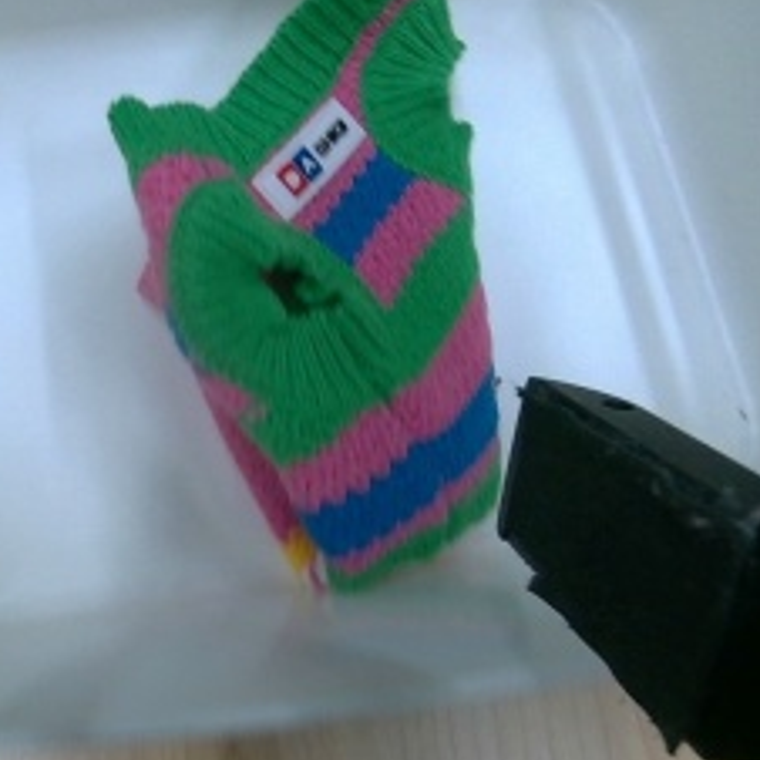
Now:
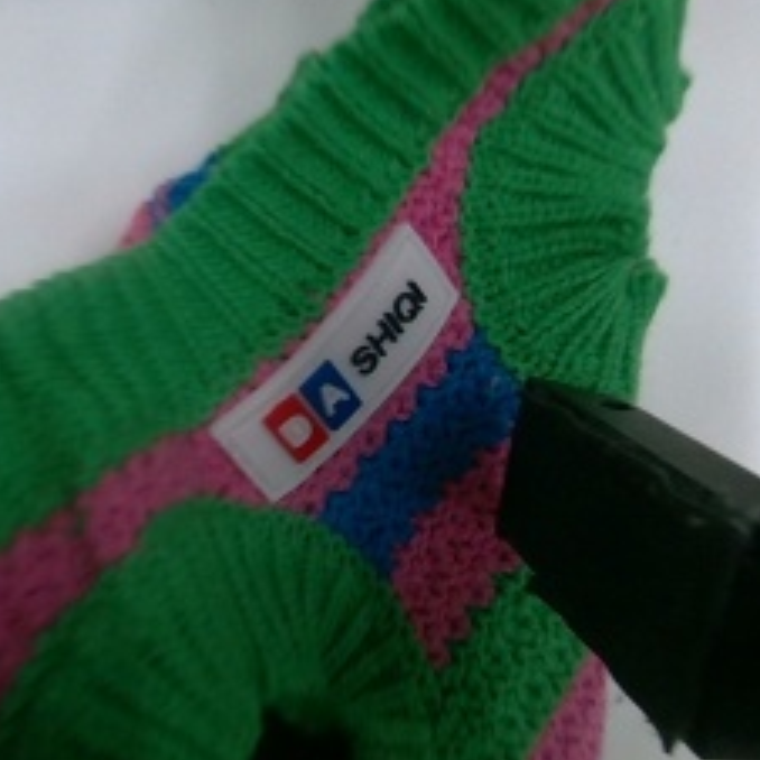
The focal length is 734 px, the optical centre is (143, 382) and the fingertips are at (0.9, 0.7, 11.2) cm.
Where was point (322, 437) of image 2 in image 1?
[306, 184]
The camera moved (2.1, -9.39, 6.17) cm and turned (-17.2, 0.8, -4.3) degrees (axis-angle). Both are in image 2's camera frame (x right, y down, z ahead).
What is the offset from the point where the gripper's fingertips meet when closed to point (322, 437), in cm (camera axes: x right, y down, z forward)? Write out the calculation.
Same point in image 1: (306, 184)
Lens distortion: small
Corrected for the turn = (306, 184) rotated by (17.2, -0.8, 4.3) degrees = (342, -65)
Disparity in y = -65 − 437 = -502 px
Pixels from centre = -65 − 382 = -447 px
Depth = (focal length × move down − pixels from centre × move ahead) / disparity = (734 × (-9.39) − (-447) × 6.17) / (-502) = (-6892.26 − (-2757.99)) / (-502) = -4134.27 / (-502) = 8.2 cm
Right of the camera = (x − centre x) × depth / focal length = (322 − 143) × 8.2 / 734 = 2.0 cm
Down from the camera = (y − centre y) × depth / focal length = (437 − 382) × 8.2 / 734 = 0.6 cm
From the fingertips = (right, down, depth) − fingertips = (2.0, 0.6, 8.2) − (0.9, 0.7, 11.2) = (1.1, -0.1, -3.0) cm
Between the fingers? maybe
